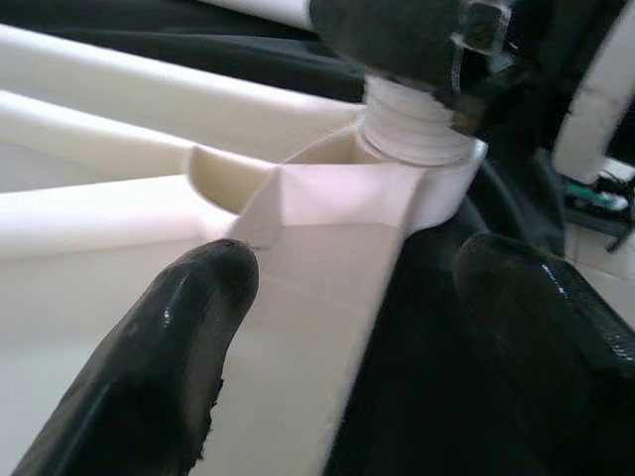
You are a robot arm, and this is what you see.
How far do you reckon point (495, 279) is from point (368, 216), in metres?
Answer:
0.102 metres.
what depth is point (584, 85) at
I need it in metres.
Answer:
0.092 metres.
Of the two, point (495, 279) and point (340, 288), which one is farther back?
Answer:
Point (340, 288).
